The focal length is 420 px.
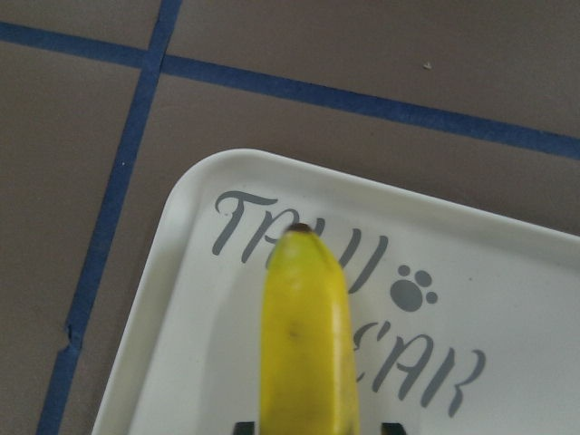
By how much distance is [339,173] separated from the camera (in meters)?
0.181

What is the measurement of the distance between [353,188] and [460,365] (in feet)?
0.281

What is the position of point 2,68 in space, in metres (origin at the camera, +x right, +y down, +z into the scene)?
(-0.143, -0.075, 0.208)

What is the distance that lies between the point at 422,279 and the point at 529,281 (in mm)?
44

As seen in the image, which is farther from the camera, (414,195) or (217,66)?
(217,66)

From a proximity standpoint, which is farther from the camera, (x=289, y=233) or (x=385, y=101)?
(x=385, y=101)

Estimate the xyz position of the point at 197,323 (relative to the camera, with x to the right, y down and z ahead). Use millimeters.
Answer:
(-40, 45, 183)

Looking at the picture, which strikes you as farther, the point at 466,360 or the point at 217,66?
the point at 217,66

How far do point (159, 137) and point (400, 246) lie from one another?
4.75 inches

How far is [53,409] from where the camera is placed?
0.185m

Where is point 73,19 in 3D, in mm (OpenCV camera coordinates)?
(-107, -100, 208)

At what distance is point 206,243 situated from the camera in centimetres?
18.7

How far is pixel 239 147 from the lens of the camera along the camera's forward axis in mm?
194

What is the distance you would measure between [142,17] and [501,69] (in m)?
0.171

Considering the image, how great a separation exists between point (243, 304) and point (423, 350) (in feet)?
0.256

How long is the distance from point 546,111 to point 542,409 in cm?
12.6

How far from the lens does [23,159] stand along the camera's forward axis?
7.90 inches

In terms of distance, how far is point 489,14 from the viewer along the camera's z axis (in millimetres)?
194

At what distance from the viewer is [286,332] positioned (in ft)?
0.490

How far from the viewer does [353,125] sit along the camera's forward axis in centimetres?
19.1

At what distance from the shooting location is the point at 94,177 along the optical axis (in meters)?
0.197
